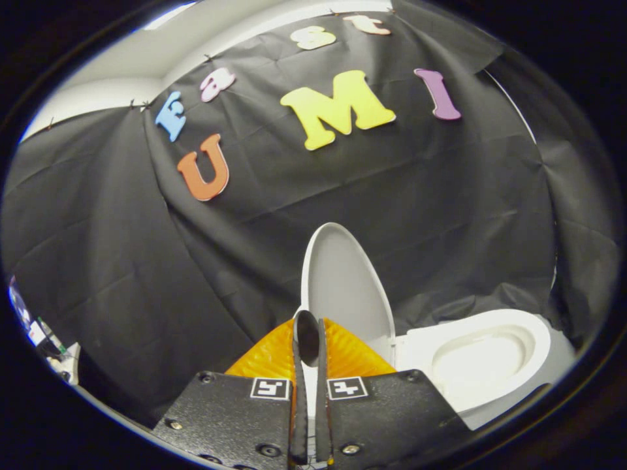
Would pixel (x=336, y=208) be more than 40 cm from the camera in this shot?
Yes
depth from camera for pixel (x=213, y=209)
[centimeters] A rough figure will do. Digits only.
98
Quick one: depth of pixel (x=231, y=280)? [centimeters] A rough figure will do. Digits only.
114
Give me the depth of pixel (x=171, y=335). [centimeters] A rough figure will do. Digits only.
81
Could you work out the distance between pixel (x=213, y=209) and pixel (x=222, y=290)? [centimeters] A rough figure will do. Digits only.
55
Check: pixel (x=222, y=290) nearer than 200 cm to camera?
Yes
